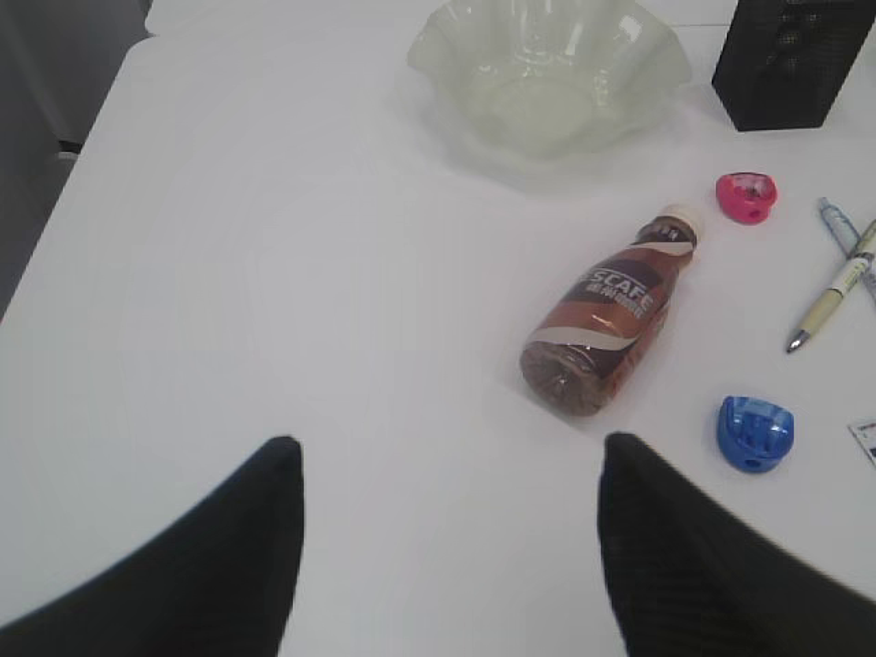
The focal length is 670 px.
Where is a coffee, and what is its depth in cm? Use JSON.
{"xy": [609, 327], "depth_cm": 36.7}
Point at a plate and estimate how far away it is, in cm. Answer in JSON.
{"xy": [548, 82], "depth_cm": 60.3}
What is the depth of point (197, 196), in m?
0.52
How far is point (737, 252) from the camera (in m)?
0.48
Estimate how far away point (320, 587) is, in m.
0.34
